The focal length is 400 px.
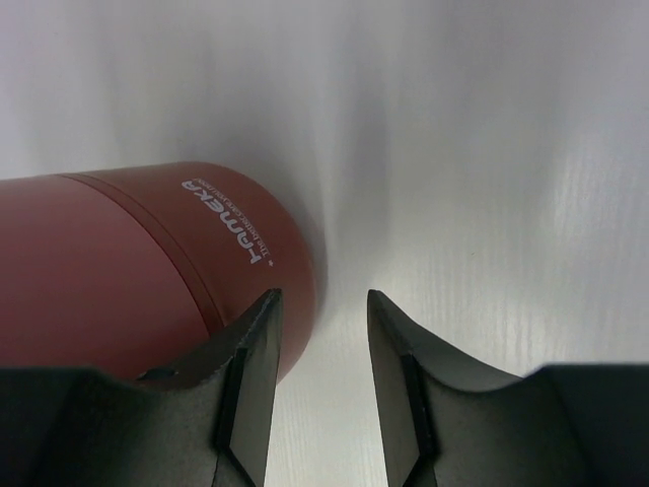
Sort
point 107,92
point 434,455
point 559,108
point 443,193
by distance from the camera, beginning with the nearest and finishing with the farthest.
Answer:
point 434,455 → point 559,108 → point 443,193 → point 107,92

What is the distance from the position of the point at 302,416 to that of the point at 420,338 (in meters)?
0.195

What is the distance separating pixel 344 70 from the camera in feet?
0.620

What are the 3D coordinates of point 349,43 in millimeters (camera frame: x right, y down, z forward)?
(10, -96, 185)

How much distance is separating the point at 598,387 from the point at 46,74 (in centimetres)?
35.4

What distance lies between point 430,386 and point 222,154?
0.655ft

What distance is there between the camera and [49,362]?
0.329 ft

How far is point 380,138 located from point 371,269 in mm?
68

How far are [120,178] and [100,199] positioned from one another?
0.86 inches

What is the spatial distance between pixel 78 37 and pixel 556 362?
0.336m

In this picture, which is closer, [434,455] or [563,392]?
[563,392]

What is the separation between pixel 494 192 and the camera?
17.6 centimetres

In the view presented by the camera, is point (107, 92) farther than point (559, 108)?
Yes

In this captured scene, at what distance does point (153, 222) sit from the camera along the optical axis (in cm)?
14.0

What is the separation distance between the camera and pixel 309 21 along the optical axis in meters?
0.189

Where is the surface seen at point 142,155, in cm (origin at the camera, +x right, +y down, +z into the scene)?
(-12.2, -6.0, 25.8)

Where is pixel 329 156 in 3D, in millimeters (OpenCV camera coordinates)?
(0, -47, 204)

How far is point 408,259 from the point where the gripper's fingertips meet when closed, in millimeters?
69

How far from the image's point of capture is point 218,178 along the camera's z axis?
0.192 meters

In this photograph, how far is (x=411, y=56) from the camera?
0.574 feet

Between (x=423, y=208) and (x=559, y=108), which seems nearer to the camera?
(x=559, y=108)

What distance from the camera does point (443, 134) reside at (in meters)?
0.179

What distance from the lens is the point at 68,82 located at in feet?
0.882

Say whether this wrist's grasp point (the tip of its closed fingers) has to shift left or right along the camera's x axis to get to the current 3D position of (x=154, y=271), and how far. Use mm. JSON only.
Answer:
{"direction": "left", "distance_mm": 55}

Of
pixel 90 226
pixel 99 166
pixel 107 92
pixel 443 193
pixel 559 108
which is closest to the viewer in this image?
pixel 90 226

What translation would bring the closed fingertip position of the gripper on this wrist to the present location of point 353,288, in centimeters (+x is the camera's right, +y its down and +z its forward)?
(1.5, 0.3, 7.1)

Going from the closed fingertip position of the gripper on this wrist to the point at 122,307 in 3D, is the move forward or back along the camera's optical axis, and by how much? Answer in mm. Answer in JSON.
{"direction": "back", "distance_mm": 31}
